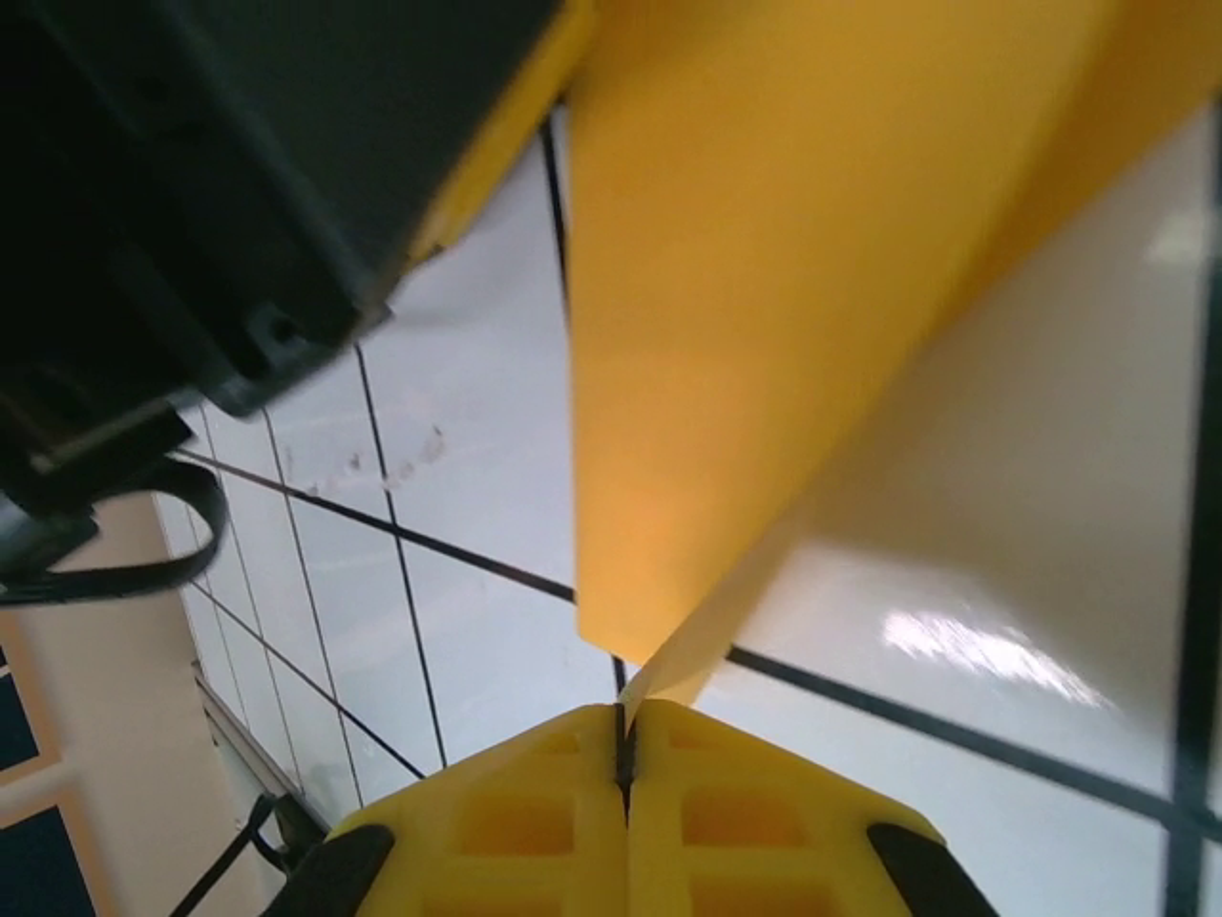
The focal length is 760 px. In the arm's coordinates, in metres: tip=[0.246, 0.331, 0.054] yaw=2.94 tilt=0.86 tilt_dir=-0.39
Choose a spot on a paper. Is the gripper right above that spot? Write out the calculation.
Paper: at (764, 289)
Spot straight below the gripper: (823, 624)
Offset right in the image ~ -0.012 m
Offset up in the image ~ 0.052 m
Image right, in the arm's axes = (cos(yaw), sin(yaw)) = (cos(2.94), sin(2.94)) = (-0.980, 0.200)
Image up, in the arm's axes = (-sin(yaw), cos(yaw)) = (-0.200, -0.980)
Move = offset right * image right + offset up * image up = -0.012 * (-0.980, 0.200) + 0.052 * (-0.200, -0.980) = (0.001, -0.053) m
New position = tip + move = (0.246, 0.331) + (0.001, -0.053) = (0.247, 0.278) m
Length of the move = sqrt(0.001**2 + (-0.053)**2) = 0.053 m
Lined up (within 0.02 m)? 0.053 >= 0.02, so no
